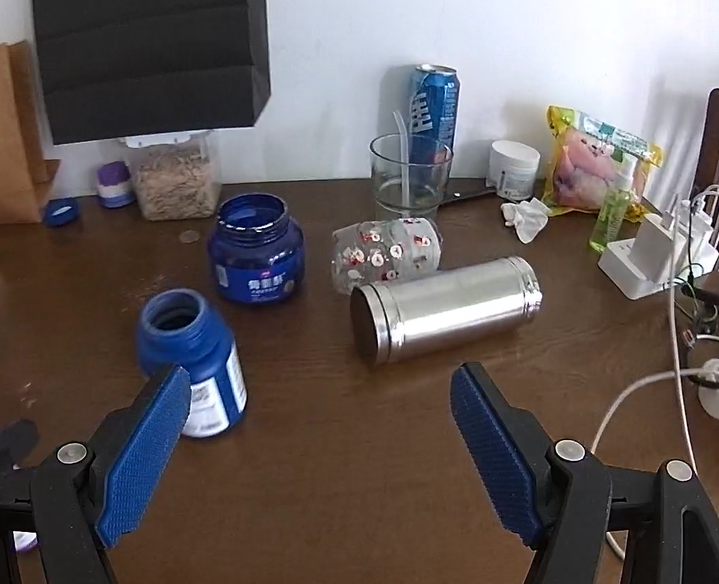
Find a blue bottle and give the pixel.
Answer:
(190, 364)

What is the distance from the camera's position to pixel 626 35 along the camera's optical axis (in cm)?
46.1

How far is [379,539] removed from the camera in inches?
9.00

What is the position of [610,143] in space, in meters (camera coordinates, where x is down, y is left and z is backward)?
(-0.203, -0.369, -0.507)

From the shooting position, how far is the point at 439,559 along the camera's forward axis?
21.9cm

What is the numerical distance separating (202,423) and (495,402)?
219 millimetres

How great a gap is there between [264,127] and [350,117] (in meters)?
0.12

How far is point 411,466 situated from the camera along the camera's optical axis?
26.9 cm

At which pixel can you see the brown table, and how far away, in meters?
[329, 506], 0.245 meters

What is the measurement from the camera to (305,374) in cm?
32.4

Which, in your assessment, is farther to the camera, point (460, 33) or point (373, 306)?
point (460, 33)

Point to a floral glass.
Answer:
(387,255)

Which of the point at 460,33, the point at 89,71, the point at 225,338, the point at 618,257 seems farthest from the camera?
the point at 460,33

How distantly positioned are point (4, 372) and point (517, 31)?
710mm

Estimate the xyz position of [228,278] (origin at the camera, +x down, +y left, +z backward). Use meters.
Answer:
(-0.011, 0.111, -0.349)

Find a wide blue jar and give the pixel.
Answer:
(258, 257)

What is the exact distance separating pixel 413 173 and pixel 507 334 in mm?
174

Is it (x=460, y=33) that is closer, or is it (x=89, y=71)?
(x=89, y=71)

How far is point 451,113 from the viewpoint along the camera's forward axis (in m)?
0.48

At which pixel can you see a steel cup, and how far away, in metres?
(445,309), 0.317 metres

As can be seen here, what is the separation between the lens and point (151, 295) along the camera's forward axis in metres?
0.38

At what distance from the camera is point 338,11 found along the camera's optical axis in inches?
16.81
